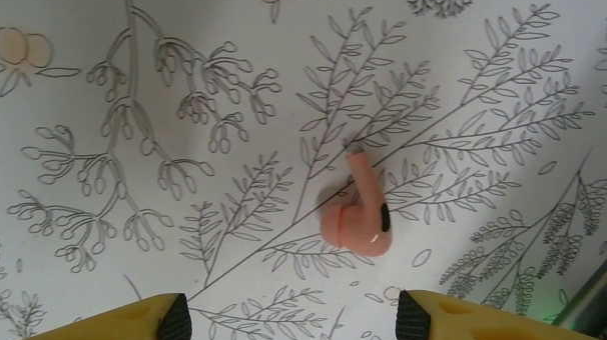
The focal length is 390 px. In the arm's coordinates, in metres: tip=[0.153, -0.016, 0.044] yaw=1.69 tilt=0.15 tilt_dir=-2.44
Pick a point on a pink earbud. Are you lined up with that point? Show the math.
Pink earbud: at (357, 228)
Going straight down, the gripper lands at: (301, 234)
Error right in the image: about 0.017 m
Error up in the image: about 0.005 m
Image right, in the arm's axes = (cos(yaw), sin(yaw)) = (cos(1.69), sin(1.69)) = (-0.119, 0.993)
Image up, in the arm's axes = (-sin(yaw), cos(yaw)) = (-0.993, -0.119)
Move = error right * image right + error up * image up = 0.017 * (-0.119, 0.993) + 0.005 * (-0.993, -0.119) = (-0.007, 0.016) m
Goal = tip + move = (0.153, -0.016) + (-0.007, 0.016) = (0.146, 0.000) m
Distance to move = sqrt((-0.007)^2 + 0.016^2) = 0.017 m
Lined up (within 0.02 m)? 0.017 < 0.02, so yes
